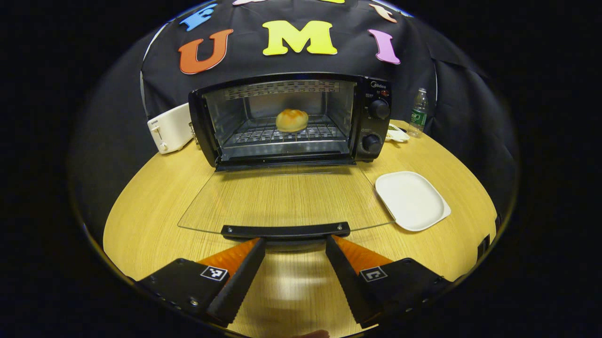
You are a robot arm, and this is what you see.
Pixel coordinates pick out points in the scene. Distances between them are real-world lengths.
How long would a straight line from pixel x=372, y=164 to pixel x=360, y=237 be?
About 0.180 m
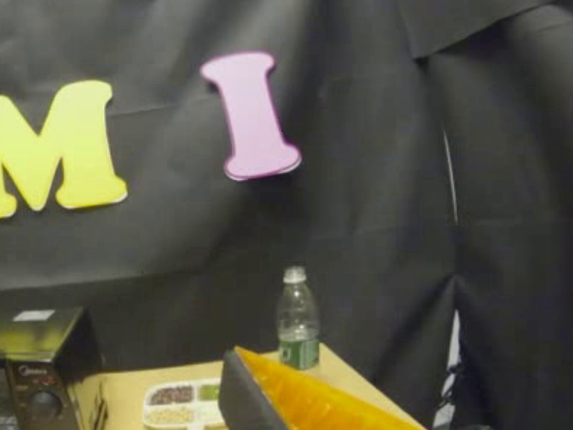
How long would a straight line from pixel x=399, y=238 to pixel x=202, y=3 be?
About 0.779 m
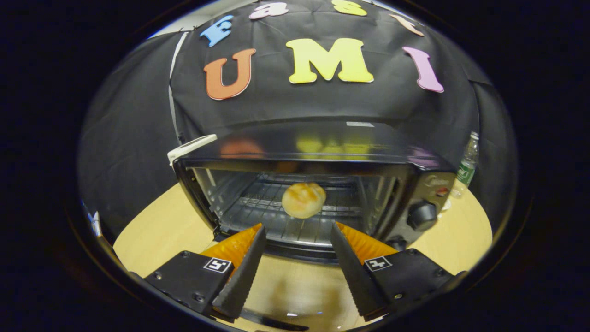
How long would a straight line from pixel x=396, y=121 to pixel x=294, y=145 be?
About 0.584 m
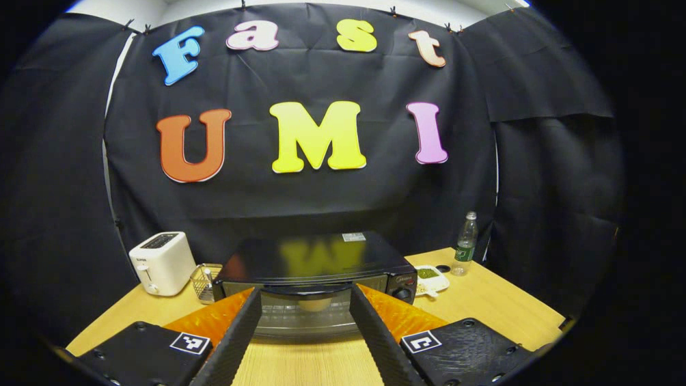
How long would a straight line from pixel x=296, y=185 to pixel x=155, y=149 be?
About 0.558 m
